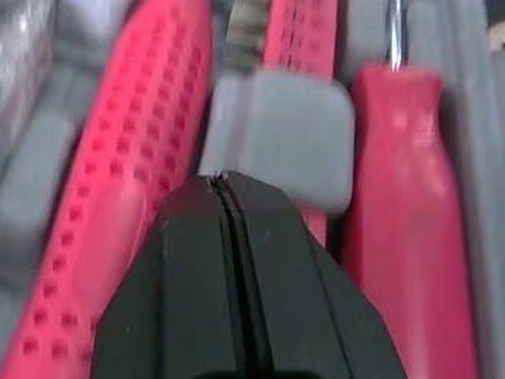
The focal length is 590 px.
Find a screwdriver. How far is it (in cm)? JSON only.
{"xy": [405, 256], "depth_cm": 10.5}
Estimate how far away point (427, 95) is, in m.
0.124
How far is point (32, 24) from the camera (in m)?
0.125
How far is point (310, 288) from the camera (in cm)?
6.4
